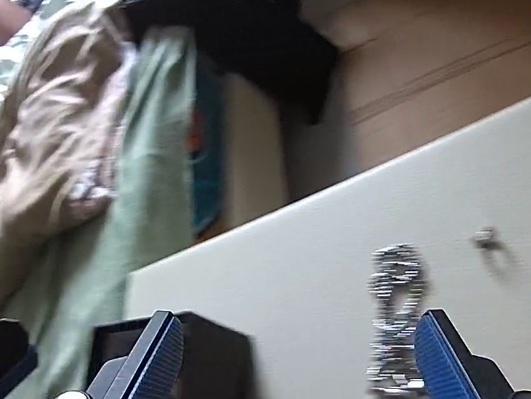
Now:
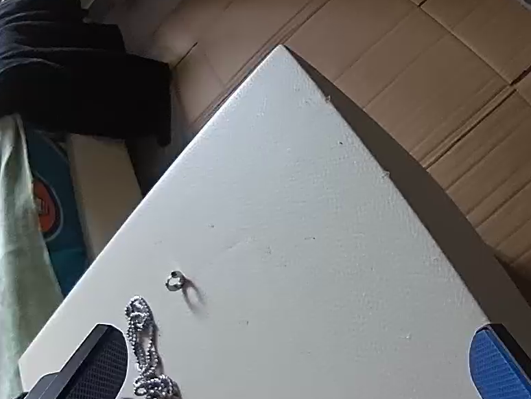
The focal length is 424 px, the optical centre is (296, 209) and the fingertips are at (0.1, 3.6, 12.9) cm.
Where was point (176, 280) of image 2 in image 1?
[486, 237]
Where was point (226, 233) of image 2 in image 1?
out of view
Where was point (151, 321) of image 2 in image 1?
[420, 276]
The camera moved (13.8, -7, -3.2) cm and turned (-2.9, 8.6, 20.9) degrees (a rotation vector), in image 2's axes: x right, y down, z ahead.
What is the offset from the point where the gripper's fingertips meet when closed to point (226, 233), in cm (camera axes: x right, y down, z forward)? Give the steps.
Match in image 1: out of view, so can't triangulate
Depth by eye ≈ 23.8 cm
Right of the camera = (x - centre x) * depth / focal length = (226 - 296) * 23.8 / 424 = -3.9 cm
Down from the camera = (y - centre y) * depth / focal length = (233 - 209) * 23.8 / 424 = 1.3 cm
Offset = (right, down, depth) - fingertips = (-3.9, 1.3, 23.8) - (0.1, 3.6, 12.9) = (-4.0, -2.3, 10.9) cm
Between the fingers? no
